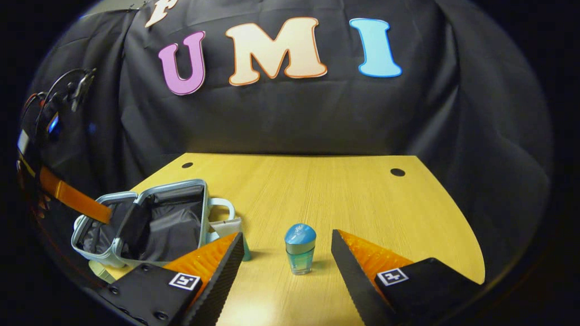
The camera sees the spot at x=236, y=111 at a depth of 0.688 metres.
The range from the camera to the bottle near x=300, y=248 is 0.208 metres.
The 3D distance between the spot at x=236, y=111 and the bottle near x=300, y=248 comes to 0.644 metres.
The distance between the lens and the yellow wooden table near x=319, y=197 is 0.492 metres.
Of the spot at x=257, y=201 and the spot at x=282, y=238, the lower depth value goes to the spot at x=282, y=238.
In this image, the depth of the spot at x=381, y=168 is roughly 0.612 metres.
